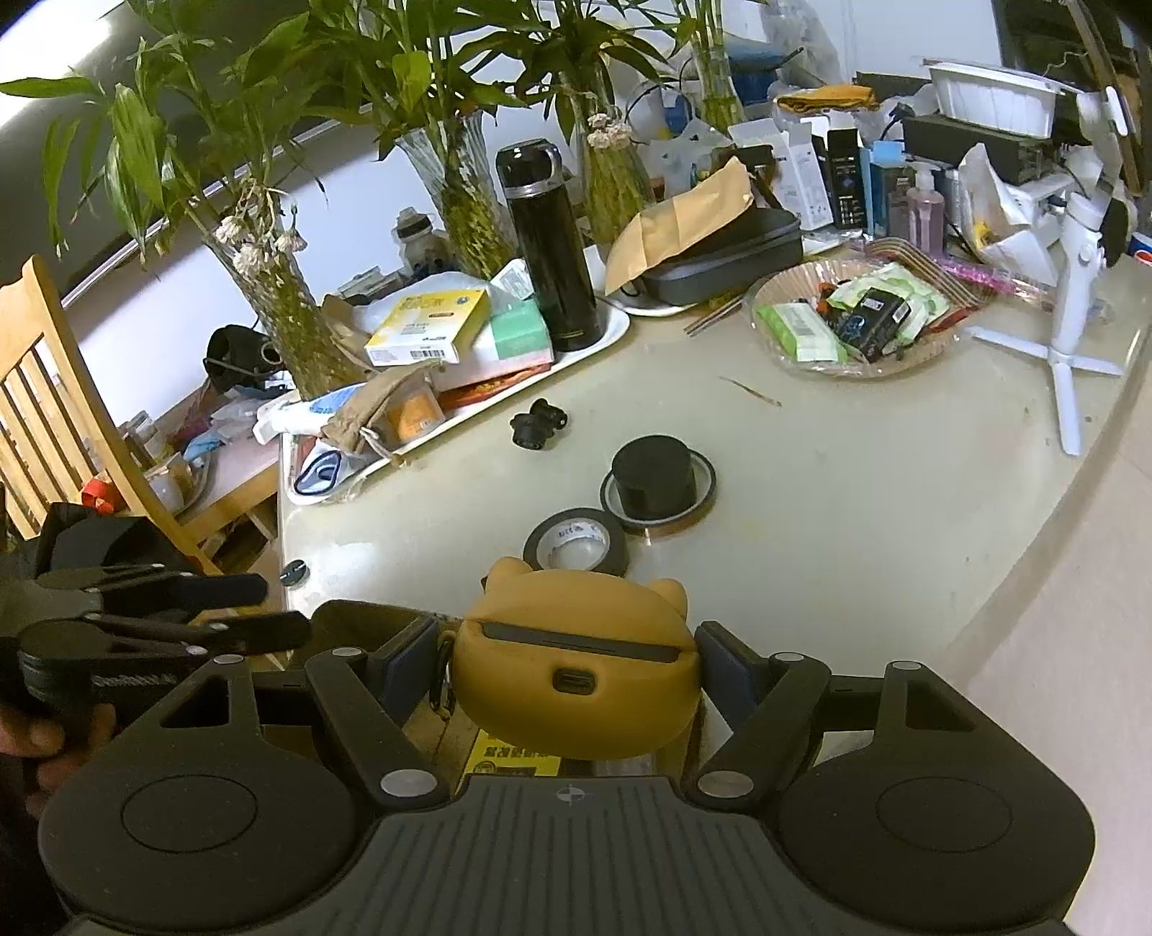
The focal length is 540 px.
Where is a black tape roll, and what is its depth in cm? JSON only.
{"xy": [582, 528], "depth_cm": 39.5}
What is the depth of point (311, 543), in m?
0.494
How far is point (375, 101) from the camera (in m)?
0.462
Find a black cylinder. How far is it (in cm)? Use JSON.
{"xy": [530, 170], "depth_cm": 45.8}
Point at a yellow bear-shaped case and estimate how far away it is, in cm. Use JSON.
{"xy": [569, 664], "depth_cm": 10.5}
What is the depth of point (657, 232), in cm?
54.6
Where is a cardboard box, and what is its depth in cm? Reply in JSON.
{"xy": [430, 326], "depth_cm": 53.1}
